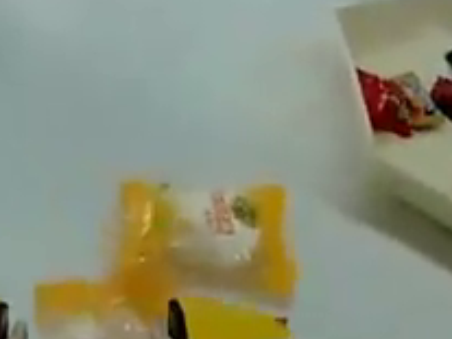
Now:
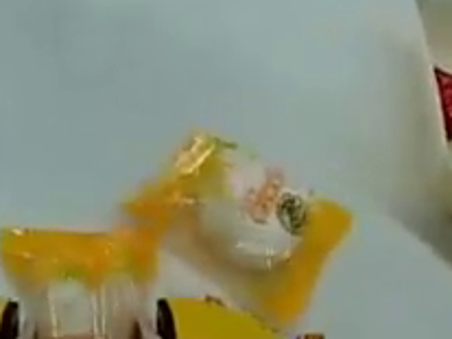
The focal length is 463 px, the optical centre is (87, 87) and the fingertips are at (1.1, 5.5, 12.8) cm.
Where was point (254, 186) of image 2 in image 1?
[208, 208]
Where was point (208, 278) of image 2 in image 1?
[191, 290]
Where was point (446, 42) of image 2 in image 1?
[368, 44]
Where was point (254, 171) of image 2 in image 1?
[202, 197]
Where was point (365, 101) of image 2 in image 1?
[299, 111]
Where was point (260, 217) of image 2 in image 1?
[227, 229]
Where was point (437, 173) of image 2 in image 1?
[370, 166]
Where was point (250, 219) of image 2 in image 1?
[217, 234]
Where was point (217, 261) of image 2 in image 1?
[200, 277]
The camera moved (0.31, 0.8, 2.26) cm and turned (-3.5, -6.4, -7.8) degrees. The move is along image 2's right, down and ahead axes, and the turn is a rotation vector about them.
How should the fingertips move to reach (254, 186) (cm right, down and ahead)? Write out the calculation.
In image 1: (208, 208)
Lens distortion: too large to triangulate
Depth ≈ 14.0 cm
Right of the camera ≈ 5.4 cm
Down from the camera ≈ 3.2 cm
From the fingertips = (right, down, depth) - fingertips = (5.4, 3.2, 14.0) - (1.1, 5.5, 12.8) = (4.3, -2.3, 1.2) cm
Between the fingers? no
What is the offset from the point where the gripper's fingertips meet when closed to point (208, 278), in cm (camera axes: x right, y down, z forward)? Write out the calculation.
In image 1: (191, 290)
Lens distortion: too large to triangulate
Depth ≈ 13.8 cm
Right of the camera ≈ 3.9 cm
Down from the camera ≈ 6.2 cm
From the fingertips = (right, down, depth) - fingertips = (3.9, 6.2, 13.8) - (1.1, 5.5, 12.8) = (2.8, 0.7, 1.0) cm
Between the fingers? maybe
